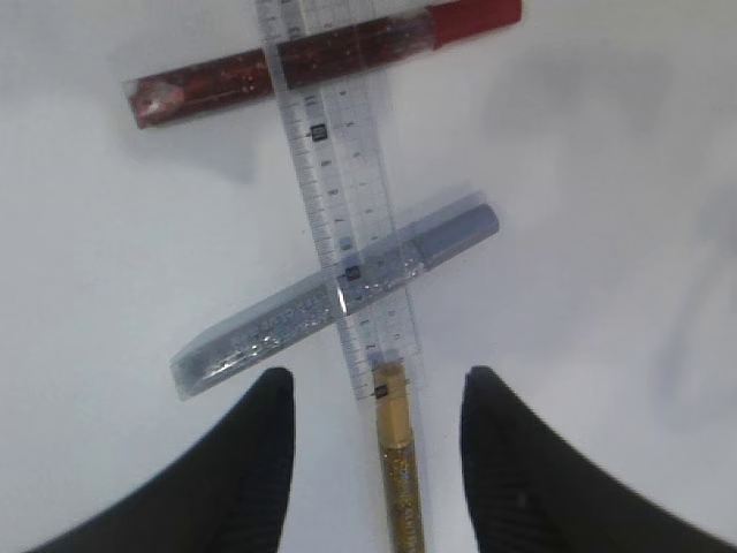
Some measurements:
closest between the surface at (681, 51) and the red glue stick seen at (323, 63)	the red glue stick seen at (323, 63)
the gold glue stick seen at (397, 462) depth from viewpoint	232 millimeters
depth to the surface at (721, 172)	253 millimeters
range to the surface at (31, 532)	207 millimeters
the surface at (20, 402) z-depth	192 millimeters
